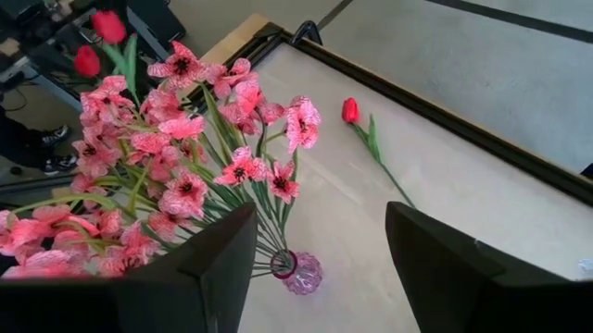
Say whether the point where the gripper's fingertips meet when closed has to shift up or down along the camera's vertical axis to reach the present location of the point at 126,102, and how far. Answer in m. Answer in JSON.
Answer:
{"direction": "up", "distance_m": 0.060}

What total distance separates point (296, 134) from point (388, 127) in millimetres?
417

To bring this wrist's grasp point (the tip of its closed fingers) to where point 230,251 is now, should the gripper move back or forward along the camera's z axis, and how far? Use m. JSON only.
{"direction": "back", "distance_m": 0.037}

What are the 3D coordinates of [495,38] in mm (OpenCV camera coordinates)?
(1006, -633, 1498)

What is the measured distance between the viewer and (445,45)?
5.216ft

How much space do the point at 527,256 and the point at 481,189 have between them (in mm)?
106

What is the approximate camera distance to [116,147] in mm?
232

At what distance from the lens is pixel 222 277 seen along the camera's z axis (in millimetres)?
68

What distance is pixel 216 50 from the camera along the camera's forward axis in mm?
843

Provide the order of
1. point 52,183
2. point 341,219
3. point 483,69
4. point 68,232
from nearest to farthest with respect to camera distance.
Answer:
point 68,232 < point 341,219 < point 52,183 < point 483,69

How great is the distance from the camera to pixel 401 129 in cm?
54.6

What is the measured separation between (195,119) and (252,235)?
0.369 ft

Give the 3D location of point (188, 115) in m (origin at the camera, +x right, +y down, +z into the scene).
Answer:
(-0.070, -0.032, 0.196)

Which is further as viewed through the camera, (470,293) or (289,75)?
(289,75)

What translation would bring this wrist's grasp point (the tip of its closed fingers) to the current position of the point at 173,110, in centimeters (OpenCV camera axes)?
(-9.1, -5.4, 8.9)

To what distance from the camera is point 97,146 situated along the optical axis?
0.23 m

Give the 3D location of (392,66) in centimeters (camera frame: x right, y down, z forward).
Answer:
(53.6, -54.2, 165.6)

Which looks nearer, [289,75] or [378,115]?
[378,115]

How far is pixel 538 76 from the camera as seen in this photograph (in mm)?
1328

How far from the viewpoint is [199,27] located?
8.428 ft

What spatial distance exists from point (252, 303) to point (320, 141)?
1.026ft

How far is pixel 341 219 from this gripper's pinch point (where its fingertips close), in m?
0.41

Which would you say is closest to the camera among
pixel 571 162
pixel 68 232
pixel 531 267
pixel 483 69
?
pixel 531 267

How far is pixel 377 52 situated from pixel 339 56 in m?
1.21

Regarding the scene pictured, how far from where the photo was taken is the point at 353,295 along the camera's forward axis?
44.0 centimetres

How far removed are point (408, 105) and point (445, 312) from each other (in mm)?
535

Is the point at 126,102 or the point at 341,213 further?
the point at 341,213
